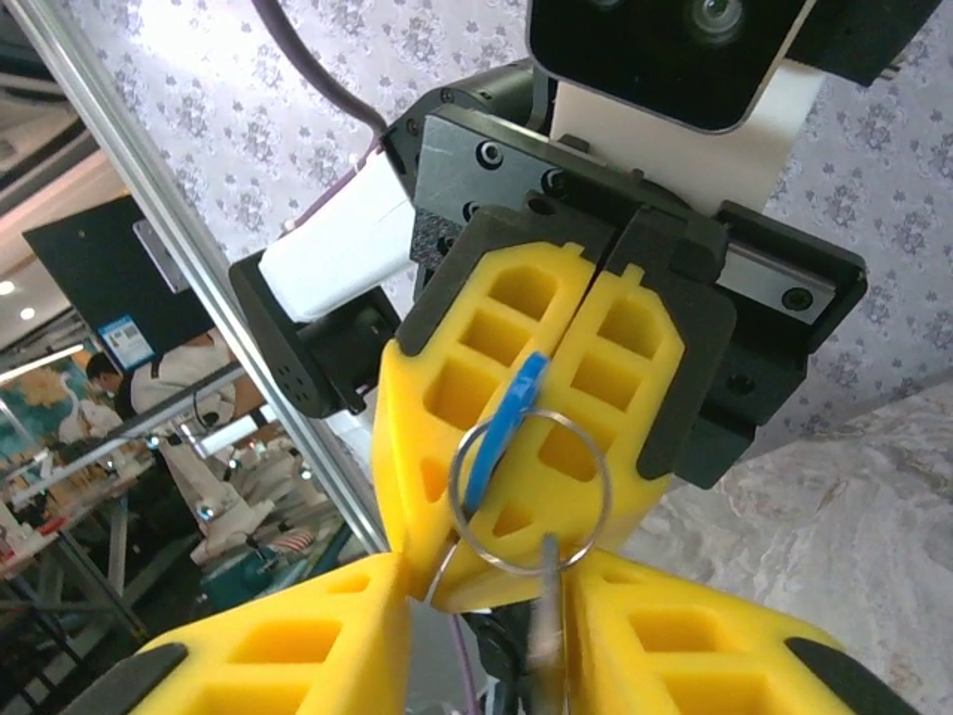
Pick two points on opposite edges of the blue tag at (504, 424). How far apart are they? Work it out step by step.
True span ≈ 2.5 cm
Edge pixels: (463, 504), (541, 354)
Span in pixels = √((541 − 463)² + (504 − 354)²) = 169 px
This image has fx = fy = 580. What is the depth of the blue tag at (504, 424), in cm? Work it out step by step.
Distance from the camera = focal length × true span ÷ span in pixels = 580 × 2.5 ÷ 169 = 8.6 cm
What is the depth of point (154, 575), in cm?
365.5
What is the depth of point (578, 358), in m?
0.10
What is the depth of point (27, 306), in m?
3.15
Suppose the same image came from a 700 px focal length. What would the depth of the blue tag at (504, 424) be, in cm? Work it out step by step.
Distance from the camera = focal length × true span ÷ span in pixels = 700 × 2.5 ÷ 169 = 10.4 cm
